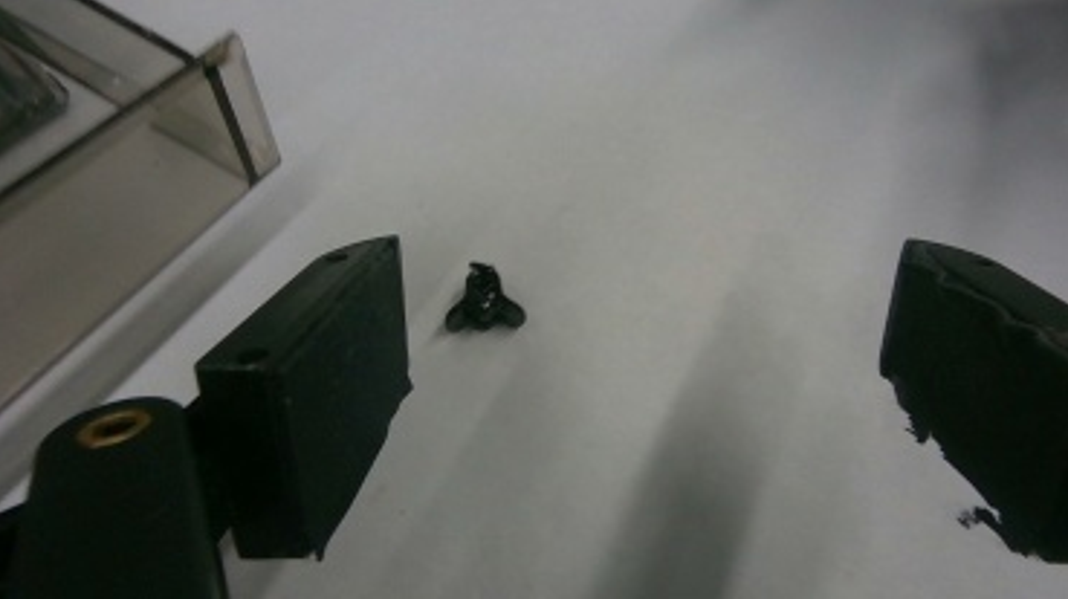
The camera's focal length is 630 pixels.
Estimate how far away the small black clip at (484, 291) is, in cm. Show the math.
Actual size ~ 1.3 cm
Edge pixels: (483, 264), (486, 327)
Size in the image = sqrt((486 - 483)**2 + (327 - 264)**2) = 63 px
Depth = focal length * actual size / size in the image = 630 * 1.3 / 63 = 13.0 cm
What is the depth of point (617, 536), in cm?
11.7
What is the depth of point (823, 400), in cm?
13.7
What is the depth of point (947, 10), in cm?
22.6
